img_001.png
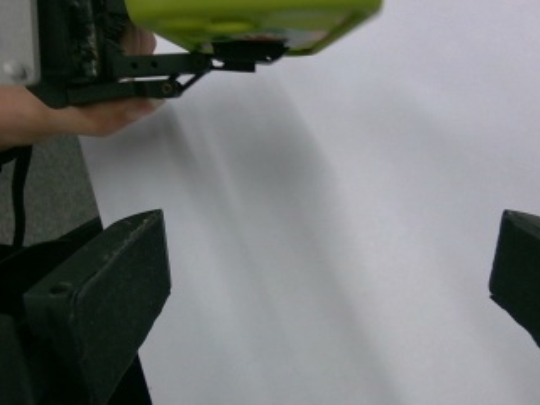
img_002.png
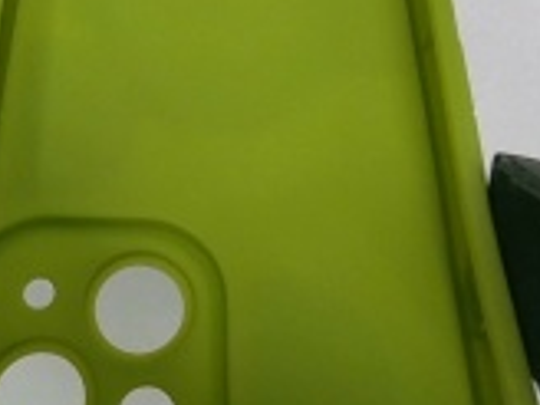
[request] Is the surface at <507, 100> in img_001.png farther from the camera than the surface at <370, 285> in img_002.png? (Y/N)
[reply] Y.
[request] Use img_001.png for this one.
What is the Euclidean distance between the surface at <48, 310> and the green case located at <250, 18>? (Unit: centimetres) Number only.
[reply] 10.7
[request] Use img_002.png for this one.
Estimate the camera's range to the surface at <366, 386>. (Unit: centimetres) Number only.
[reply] 9.2
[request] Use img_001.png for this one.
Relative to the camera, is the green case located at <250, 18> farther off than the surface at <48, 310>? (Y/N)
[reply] Y.
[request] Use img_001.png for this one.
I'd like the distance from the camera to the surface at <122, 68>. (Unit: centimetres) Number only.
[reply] 19.8
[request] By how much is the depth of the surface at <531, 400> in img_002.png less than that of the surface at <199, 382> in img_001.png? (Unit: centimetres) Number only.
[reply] 15.8
